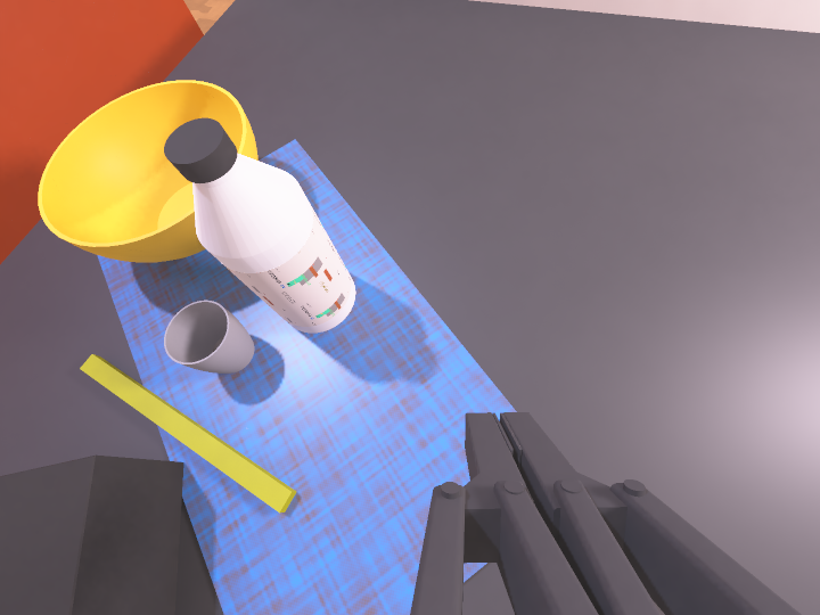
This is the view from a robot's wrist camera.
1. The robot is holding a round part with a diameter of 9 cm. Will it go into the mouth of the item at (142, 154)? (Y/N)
Y.
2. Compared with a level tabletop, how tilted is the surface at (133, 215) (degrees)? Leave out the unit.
46
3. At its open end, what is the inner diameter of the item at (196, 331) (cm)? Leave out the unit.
5
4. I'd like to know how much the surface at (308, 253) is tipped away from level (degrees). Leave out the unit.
90
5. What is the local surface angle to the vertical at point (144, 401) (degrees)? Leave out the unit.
90
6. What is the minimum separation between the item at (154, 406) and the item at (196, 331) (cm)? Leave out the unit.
4
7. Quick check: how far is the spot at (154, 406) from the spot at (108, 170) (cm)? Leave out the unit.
24
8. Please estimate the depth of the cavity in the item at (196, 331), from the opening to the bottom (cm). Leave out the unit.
5
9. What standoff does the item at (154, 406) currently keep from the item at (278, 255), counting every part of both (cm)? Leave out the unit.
10
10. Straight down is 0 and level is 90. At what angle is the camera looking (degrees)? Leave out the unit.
25
